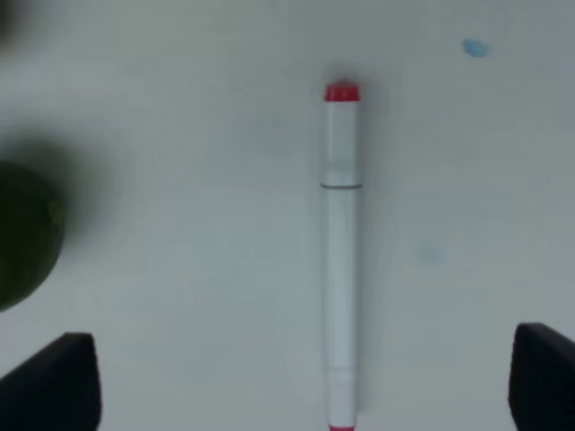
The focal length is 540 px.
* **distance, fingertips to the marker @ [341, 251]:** 10 centimetres
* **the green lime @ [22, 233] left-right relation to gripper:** Left
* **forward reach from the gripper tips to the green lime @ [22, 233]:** 7 centimetres
